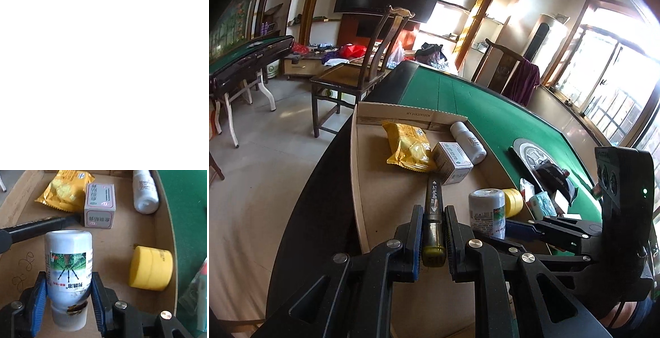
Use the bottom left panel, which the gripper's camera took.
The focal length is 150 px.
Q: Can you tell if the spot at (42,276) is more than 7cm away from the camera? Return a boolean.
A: True
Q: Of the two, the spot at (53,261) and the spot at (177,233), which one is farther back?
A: My answer is the spot at (177,233).
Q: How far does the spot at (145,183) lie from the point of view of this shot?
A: Estimated at 18.8cm.
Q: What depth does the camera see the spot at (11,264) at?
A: I'd estimate 16.6cm.
